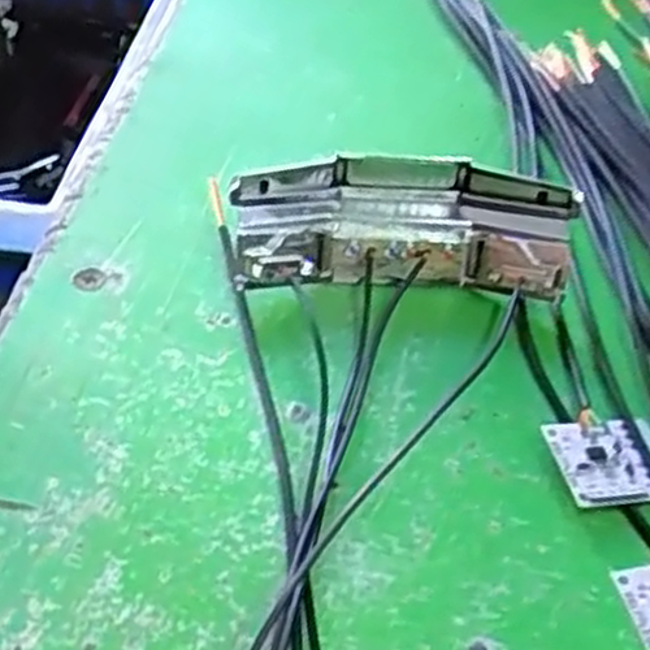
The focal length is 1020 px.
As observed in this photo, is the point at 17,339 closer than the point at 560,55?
Yes

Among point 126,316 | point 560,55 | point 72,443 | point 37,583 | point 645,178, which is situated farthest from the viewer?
point 560,55

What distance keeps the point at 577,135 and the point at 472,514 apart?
0.552 feet

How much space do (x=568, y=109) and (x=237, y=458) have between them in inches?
7.70

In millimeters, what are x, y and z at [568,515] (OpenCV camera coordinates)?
(61, 47, 255)

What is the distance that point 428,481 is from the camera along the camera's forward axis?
0.856 ft

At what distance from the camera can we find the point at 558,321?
299 millimetres

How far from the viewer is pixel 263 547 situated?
0.24 m

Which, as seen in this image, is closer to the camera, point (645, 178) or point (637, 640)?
point (637, 640)

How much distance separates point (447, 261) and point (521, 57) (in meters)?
0.12

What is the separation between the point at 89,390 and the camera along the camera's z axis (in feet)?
0.89

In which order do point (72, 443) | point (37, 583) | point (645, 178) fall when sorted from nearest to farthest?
point (37, 583)
point (72, 443)
point (645, 178)

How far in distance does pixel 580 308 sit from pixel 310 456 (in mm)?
96

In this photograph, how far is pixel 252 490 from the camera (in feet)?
0.84

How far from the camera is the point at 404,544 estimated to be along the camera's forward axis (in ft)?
0.81

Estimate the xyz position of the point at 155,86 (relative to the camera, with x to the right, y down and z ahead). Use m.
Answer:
(-0.063, -0.088, 0.374)

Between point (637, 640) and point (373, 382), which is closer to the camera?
point (637, 640)

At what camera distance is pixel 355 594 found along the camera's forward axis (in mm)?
237

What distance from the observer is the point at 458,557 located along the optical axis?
0.806 ft

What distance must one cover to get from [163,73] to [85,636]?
22.4cm

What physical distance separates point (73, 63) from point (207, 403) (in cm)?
79.7

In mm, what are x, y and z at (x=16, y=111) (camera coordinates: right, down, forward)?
(-320, -222, 1047)

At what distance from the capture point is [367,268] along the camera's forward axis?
30.6 centimetres
